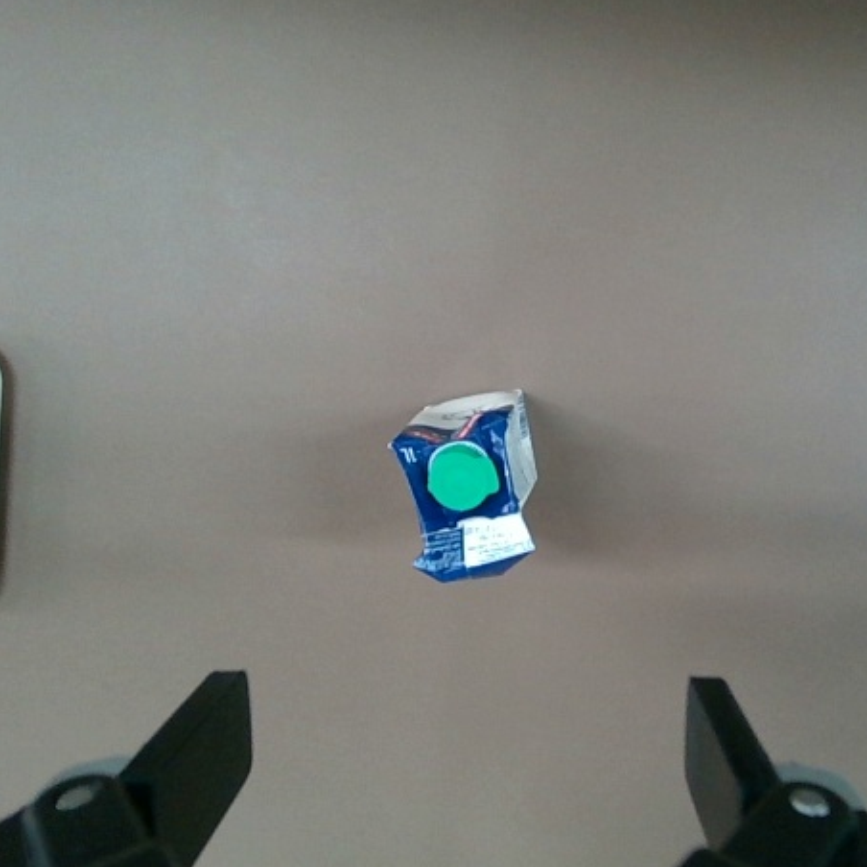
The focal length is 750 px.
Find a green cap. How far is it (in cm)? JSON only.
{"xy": [463, 478], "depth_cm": 36.9}
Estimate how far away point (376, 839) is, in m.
0.605
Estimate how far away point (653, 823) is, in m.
0.596
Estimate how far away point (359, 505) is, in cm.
57.2
